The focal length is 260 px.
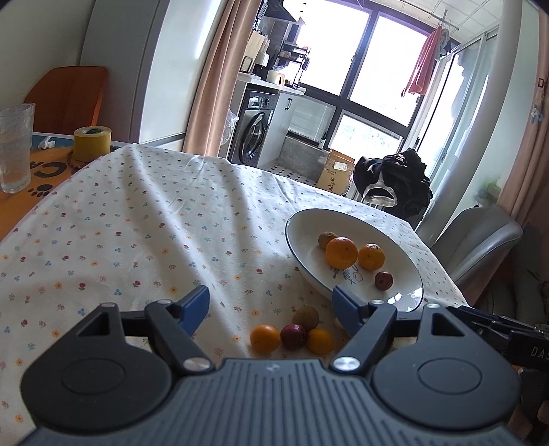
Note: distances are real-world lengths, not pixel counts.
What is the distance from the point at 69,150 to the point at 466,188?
5.271 ft

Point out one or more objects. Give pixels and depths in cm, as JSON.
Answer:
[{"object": "grey chair", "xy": [477, 240], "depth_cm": 91.4}, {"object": "white plate", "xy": [309, 220], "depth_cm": 36.8}, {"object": "small red fruit", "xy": [383, 280], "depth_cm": 31.6}, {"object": "yellow tape roll", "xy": [92, 143], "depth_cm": 36.6}, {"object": "dark red fruit", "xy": [293, 336], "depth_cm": 21.1}, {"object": "brown fruit", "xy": [326, 237], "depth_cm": 35.1}]

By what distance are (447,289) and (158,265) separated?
0.482m

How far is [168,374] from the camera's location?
51 mm

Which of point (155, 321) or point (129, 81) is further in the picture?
point (129, 81)

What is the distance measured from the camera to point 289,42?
235.3cm

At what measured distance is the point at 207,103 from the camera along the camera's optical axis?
3.661 ft

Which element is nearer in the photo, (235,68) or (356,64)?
(235,68)

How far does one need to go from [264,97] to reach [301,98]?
1091 millimetres

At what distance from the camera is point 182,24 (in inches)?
28.12

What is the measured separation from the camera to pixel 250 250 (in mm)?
313

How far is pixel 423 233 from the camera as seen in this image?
1.285 meters

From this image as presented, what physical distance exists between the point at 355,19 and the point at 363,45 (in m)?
0.370

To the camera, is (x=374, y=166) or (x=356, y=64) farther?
(x=356, y=64)

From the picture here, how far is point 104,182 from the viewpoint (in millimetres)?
330

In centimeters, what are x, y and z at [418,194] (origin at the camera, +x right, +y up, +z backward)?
(74.5, 17.7, -113.8)

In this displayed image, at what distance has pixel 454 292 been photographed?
390 mm

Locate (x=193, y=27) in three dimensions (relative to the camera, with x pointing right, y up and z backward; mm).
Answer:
(-326, 833, -774)
